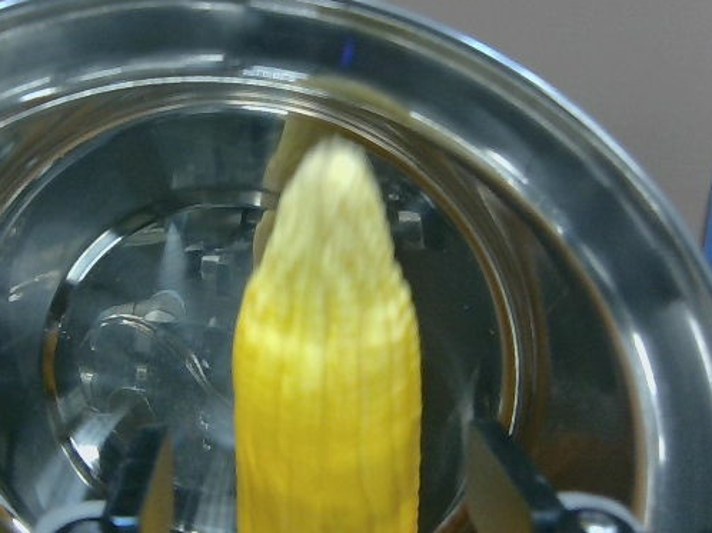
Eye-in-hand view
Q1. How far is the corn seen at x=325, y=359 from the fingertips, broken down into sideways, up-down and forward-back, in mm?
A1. Right by 2 mm, up by 23 mm, forward by 2 mm.

